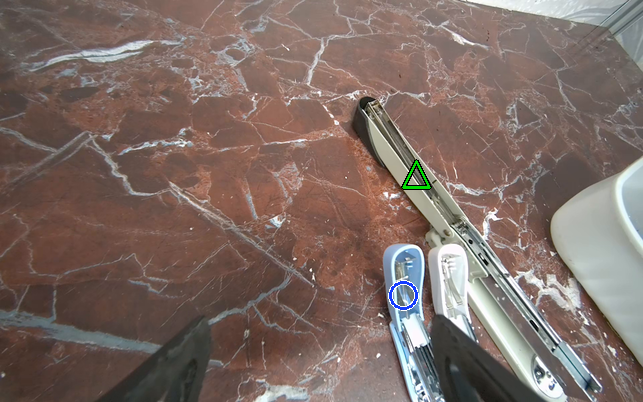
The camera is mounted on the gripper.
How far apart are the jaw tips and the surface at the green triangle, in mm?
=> 161mm.
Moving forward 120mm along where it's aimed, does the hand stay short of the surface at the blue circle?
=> No.
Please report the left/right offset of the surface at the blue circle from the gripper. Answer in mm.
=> 63mm right.
